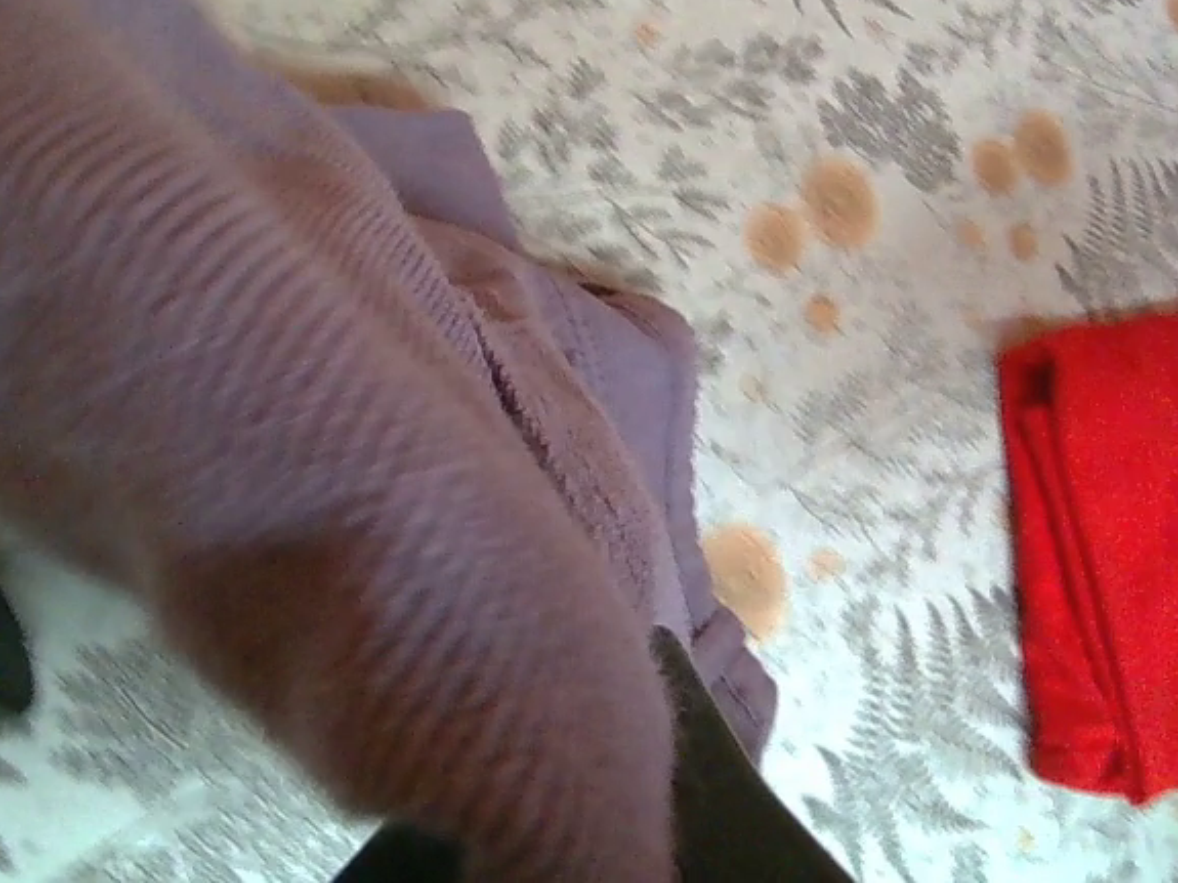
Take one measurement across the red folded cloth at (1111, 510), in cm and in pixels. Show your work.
Actual size ≈ 22.3 cm
Endpoints: (1111, 316), (1111, 795)
Apparent size = 795 − 316 = 479 px
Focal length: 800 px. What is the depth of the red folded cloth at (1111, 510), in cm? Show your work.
Depth = focal length × actual size / apparent size = 800 × 22.3 / 479 = 37.2 cm
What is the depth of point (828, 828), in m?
0.306
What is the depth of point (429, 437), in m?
0.090
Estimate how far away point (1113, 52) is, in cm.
44.4
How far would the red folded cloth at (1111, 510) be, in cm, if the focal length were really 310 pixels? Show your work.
Depth = focal length × actual size / apparent size = 310 × 22.3 / 479 = 14.4 cm
